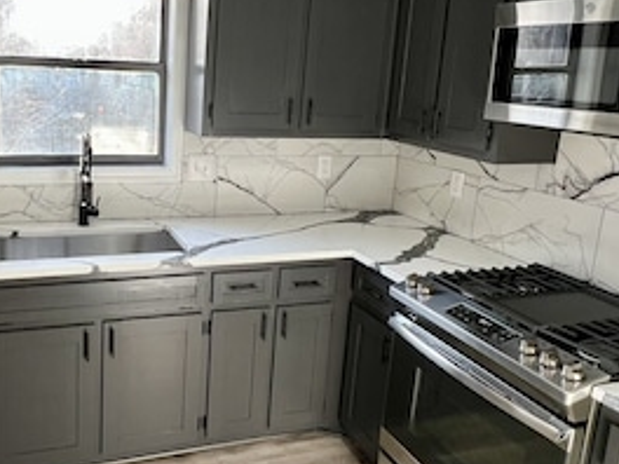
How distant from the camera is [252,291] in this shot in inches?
98.4

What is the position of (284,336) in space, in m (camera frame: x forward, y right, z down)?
(2.64, -0.14, 0.44)

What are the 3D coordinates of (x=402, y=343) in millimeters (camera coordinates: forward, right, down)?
(2355, 311, 401)

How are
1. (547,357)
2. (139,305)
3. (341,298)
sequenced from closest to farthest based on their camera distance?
(547,357)
(139,305)
(341,298)

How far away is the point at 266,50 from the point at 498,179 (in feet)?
3.84

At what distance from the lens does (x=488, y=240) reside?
2883 millimetres

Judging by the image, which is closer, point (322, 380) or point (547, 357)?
point (547, 357)

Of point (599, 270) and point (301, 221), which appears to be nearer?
point (599, 270)

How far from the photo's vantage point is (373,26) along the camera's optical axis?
2.81m

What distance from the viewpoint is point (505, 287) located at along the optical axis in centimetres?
233

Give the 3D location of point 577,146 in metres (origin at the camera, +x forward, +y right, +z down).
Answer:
(2.45, 0.97, -0.34)

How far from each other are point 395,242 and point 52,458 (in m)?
1.70

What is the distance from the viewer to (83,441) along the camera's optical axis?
2.33 meters

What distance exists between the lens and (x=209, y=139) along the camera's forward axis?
9.51ft

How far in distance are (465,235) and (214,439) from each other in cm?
149

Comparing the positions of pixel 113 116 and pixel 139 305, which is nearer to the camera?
pixel 139 305

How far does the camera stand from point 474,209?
296 centimetres

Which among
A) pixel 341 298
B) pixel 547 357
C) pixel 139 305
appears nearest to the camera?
pixel 547 357

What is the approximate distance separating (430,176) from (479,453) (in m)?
1.53

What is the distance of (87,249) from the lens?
2.62m

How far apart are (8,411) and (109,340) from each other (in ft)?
1.48

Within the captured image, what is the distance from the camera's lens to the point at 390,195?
3.46 metres

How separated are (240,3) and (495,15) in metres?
1.01
